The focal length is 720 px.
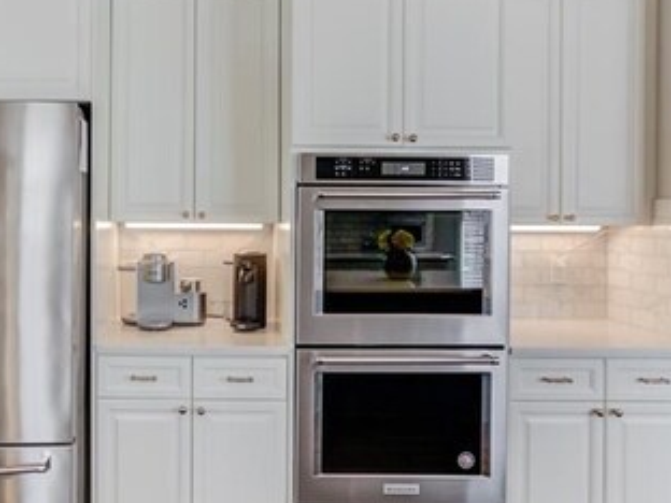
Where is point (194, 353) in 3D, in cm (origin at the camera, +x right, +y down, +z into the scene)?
(-53, 38, 267)

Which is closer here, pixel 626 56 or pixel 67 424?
pixel 67 424

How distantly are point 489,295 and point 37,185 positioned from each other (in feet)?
5.49

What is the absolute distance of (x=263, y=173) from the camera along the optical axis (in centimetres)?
300

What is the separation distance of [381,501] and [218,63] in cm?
184

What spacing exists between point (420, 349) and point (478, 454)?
450 millimetres

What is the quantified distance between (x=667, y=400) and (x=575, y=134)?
3.59 feet

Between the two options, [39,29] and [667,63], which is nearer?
[39,29]

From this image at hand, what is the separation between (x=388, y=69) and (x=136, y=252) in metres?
1.39

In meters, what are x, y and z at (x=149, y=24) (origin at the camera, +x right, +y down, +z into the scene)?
(-0.78, -0.95, 2.90)

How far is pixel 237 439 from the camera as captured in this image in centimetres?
270

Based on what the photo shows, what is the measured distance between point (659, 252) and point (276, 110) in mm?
1712

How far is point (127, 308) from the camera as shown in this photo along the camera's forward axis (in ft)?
10.6

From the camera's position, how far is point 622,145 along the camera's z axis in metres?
3.22

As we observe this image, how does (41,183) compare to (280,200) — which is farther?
(280,200)

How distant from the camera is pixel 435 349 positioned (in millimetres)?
2778

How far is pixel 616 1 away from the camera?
3203mm

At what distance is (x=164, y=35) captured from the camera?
2.91 meters

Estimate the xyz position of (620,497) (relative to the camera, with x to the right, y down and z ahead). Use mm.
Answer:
(1041, 921, 2978)

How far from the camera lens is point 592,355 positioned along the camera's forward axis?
2.94 m

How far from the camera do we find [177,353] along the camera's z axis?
2.66 meters
